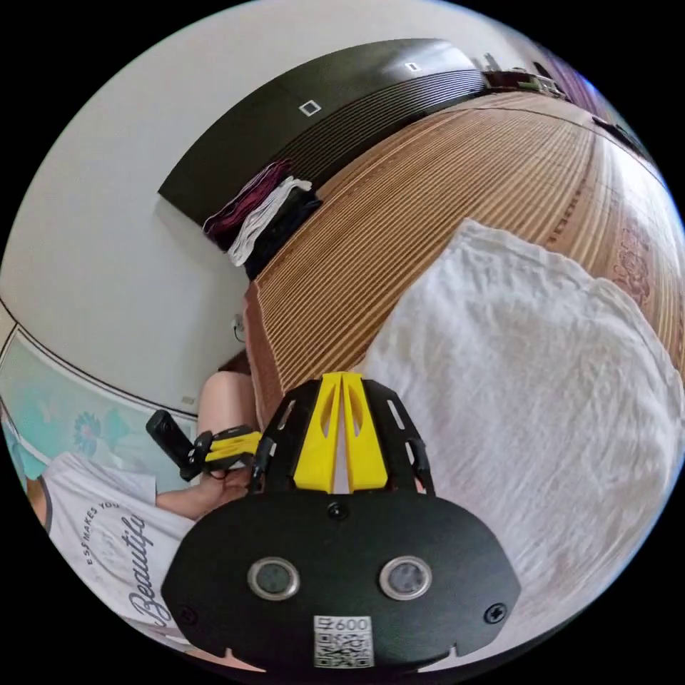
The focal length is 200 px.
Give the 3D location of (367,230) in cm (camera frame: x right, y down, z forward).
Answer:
(4.1, -19.2, 29.0)

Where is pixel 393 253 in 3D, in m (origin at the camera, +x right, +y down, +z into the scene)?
(0.066, -0.124, 0.236)

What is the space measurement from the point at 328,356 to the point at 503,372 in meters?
0.17

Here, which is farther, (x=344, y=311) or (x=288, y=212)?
(x=288, y=212)

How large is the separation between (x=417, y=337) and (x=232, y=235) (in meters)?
0.58

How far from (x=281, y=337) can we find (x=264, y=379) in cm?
7.0

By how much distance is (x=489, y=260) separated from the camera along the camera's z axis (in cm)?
14.6

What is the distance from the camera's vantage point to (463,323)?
0.14 meters

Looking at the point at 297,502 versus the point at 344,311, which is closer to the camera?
the point at 297,502

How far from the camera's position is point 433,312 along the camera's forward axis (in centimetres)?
16.5

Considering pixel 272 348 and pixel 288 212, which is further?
pixel 288 212

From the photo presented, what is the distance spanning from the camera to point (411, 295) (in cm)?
18.5

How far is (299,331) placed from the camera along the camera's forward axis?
0.926 ft

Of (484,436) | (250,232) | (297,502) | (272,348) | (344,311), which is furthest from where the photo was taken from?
(250,232)

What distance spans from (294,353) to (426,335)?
17.2cm

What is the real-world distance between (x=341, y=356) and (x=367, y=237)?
0.644 ft

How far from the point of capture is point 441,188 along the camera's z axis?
229 millimetres

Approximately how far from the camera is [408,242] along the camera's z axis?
8.92 inches

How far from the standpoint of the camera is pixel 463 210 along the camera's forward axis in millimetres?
189

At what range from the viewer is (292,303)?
0.33 metres

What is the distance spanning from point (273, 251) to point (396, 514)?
605 millimetres

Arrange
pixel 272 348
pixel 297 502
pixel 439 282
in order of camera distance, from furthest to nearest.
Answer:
pixel 272 348, pixel 439 282, pixel 297 502

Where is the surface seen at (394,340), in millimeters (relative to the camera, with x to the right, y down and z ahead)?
(48, -10, 177)
